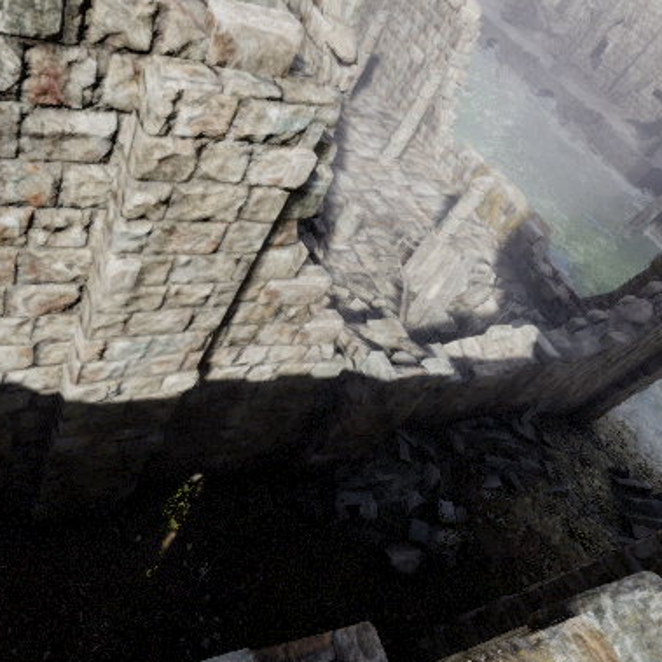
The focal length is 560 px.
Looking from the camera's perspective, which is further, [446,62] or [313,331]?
[446,62]

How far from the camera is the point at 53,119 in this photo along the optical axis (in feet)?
10.8

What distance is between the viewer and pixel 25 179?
11.6ft

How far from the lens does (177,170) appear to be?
3.67 metres

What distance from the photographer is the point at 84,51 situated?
3.04 m

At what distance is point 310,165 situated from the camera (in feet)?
13.6

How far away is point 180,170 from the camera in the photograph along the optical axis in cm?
368

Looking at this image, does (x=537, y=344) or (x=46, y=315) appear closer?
(x=46, y=315)

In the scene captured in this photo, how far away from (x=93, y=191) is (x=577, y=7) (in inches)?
2458

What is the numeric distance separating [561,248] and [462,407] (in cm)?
1953

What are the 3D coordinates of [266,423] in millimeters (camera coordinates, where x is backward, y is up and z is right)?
(-8616, -1404, -1041)

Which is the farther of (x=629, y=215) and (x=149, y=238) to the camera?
(x=629, y=215)

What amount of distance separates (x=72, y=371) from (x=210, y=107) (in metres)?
3.06

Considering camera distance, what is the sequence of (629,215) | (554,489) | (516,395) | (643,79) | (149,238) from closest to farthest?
(149,238)
(516,395)
(554,489)
(629,215)
(643,79)

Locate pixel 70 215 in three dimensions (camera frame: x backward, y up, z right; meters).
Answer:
(-3.93, 0.87, -1.96)

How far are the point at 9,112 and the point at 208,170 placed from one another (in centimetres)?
130

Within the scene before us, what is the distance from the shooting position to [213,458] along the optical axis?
29.3 ft

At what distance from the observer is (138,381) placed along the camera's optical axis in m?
5.63

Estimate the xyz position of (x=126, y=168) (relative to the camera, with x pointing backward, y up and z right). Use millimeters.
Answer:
(-3635, 1119, -1410)

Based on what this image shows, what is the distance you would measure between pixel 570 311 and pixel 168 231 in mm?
15086

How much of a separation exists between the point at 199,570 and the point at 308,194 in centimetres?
642

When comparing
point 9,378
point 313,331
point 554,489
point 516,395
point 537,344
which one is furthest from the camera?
point 554,489

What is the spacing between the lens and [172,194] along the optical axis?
382 cm
